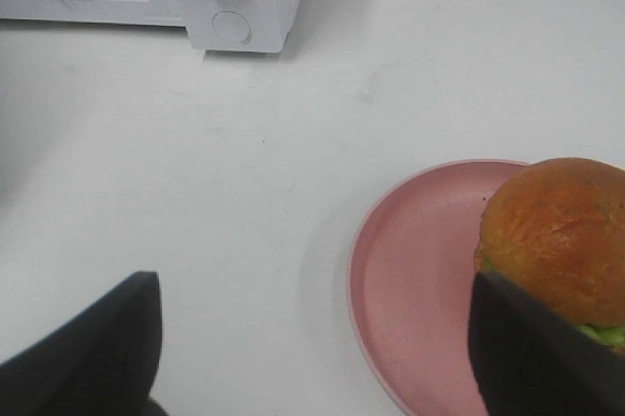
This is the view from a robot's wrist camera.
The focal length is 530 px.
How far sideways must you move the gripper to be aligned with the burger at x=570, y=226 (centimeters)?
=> Right: 13.7 cm.
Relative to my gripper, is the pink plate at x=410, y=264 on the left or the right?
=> Right.
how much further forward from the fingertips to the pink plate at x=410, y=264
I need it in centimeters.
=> 23.0 cm.
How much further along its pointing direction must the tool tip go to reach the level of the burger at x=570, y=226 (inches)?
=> 6.0 in.
